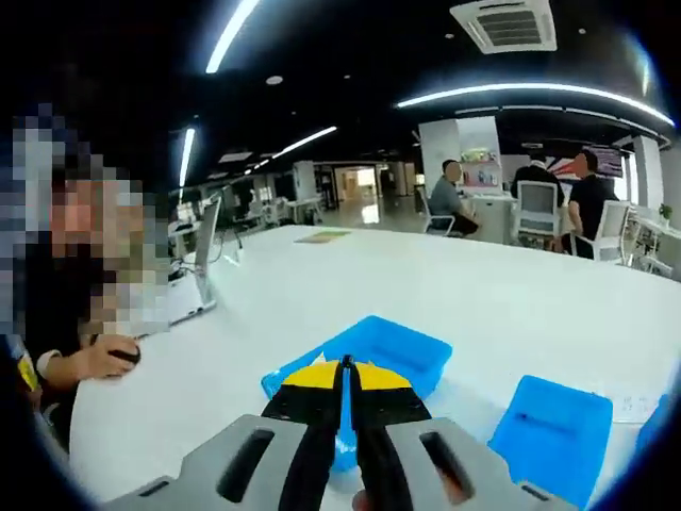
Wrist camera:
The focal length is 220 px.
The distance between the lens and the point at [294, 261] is 73.5 cm.
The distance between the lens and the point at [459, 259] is 57.6 cm.
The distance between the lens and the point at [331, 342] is 24.9 cm.
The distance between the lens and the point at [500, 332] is 27.1 cm.
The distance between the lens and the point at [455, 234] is 234.3 cm.
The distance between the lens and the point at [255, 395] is 22.7 cm.
